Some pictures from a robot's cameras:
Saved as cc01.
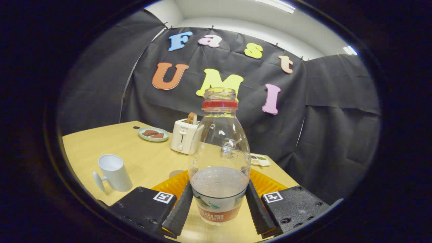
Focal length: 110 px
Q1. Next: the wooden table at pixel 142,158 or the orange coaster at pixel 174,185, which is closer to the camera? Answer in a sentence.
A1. Of the wooden table at pixel 142,158 and the orange coaster at pixel 174,185, the lower depth value goes to the orange coaster.

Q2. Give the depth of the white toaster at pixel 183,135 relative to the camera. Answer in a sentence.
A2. Measured from the camera, the white toaster at pixel 183,135 is 49.2cm away.

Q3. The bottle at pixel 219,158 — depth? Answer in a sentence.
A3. The distance between the lens and the bottle at pixel 219,158 is 8.7cm.

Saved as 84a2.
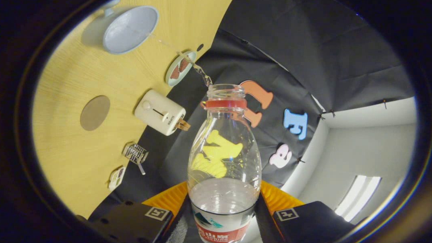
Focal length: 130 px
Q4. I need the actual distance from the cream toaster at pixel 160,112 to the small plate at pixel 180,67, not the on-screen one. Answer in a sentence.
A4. The direct distance between the cream toaster at pixel 160,112 and the small plate at pixel 180,67 works out to 25.7cm.

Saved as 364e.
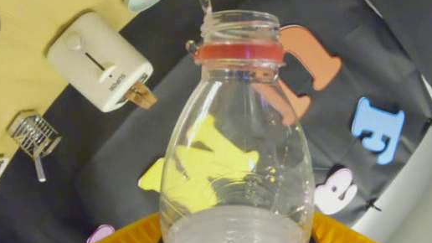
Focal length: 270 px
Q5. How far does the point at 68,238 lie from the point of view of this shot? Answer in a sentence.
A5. Relative to the camera, the point at 68,238 sits at a depth of 85.5cm.

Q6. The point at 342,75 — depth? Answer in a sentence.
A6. Relative to the camera, the point at 342,75 sits at a depth of 98.1cm.

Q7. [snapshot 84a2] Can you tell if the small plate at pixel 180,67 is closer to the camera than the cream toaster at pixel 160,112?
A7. No

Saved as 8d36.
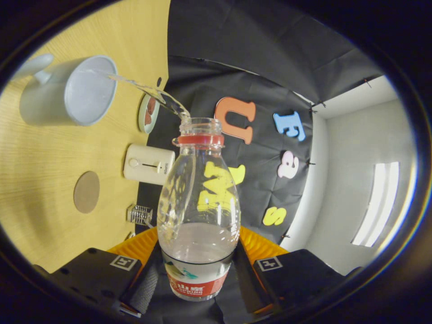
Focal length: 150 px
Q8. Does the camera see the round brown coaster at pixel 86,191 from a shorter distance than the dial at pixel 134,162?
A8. Yes

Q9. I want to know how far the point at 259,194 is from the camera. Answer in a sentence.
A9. The picture puts the point at 259,194 at a depth of 105.8cm.

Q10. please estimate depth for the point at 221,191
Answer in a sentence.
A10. In this image, the depth of the point at 221,191 is roughly 8.9cm.

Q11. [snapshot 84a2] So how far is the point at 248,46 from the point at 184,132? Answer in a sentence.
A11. In the real scene, the point at 248,46 and the point at 184,132 are separated by 88.2cm, point to point.

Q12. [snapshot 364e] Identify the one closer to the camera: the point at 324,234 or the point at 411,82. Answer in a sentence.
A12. For the point at 324,234 versus the point at 411,82, closer to the camera is the point at 324,234.

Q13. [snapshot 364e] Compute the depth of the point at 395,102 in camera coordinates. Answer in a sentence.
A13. The depth of the point at 395,102 is 110.1cm.

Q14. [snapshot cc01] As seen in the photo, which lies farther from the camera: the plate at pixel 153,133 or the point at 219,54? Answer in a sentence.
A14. Comparing how far the plate at pixel 153,133 and the point at 219,54 are from the camera, the farther is the point at 219,54.

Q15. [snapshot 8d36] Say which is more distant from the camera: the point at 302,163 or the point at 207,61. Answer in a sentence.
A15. Comparing the point at 207,61 and the point at 302,163, the more distant object is the point at 302,163.

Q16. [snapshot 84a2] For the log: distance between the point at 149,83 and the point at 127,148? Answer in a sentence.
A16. The segment joining the point at 149,83 and the point at 127,148 has a length of 35.7cm.

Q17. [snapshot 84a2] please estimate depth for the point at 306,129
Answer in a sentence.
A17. The camera sees the point at 306,129 at a depth of 116.1cm.

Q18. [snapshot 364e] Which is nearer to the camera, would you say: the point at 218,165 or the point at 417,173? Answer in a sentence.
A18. Comparing the point at 218,165 and the point at 417,173, the smaller distance from the camera belongs to the point at 218,165.

